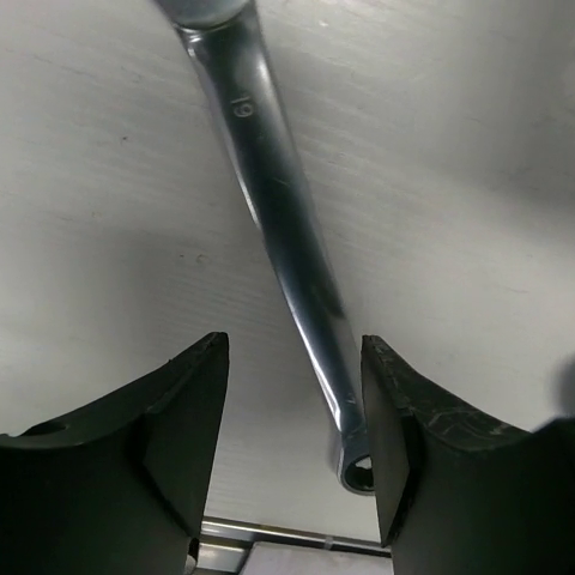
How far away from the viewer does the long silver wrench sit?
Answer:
From the lens, the long silver wrench is about 117 millimetres away.
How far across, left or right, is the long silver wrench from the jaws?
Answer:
The left/right gap between the gripper fingers and the long silver wrench measures 18 millimetres to the left.
